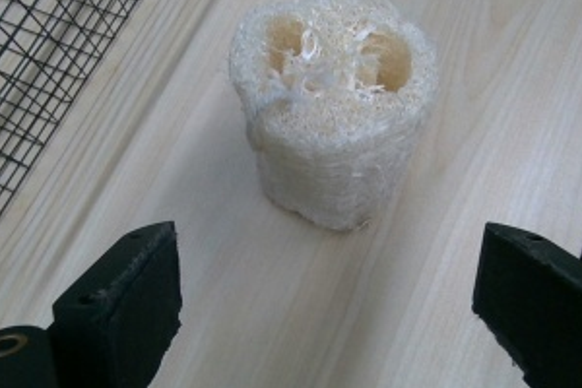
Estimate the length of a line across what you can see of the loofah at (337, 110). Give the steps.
Physical size ≈ 5.6 cm
Edge pixels: (247, 135), (436, 83)
Size in the image = √((436 - 247)² + (135 - 83)²) = 196 px
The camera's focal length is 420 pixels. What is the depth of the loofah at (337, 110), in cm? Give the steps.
Distance = focal length · physical size / size in the image = 420 · 5.6 / 196 = 12.0 cm
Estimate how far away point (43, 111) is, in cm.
20.9
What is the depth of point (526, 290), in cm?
8.2
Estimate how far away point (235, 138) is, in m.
0.201
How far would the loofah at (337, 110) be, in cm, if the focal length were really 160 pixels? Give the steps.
Distance = focal length · physical size / size in the image = 160 · 5.6 / 196 = 4.6 cm
